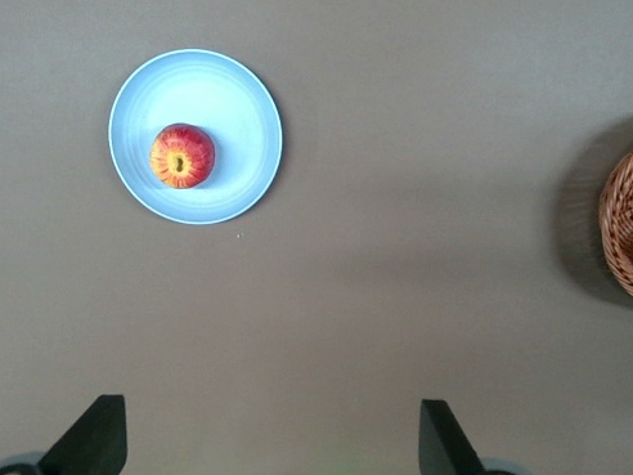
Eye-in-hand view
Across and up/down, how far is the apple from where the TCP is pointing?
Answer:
left by 12.2 cm and up by 12.1 cm
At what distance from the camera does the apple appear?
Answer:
53.4 cm
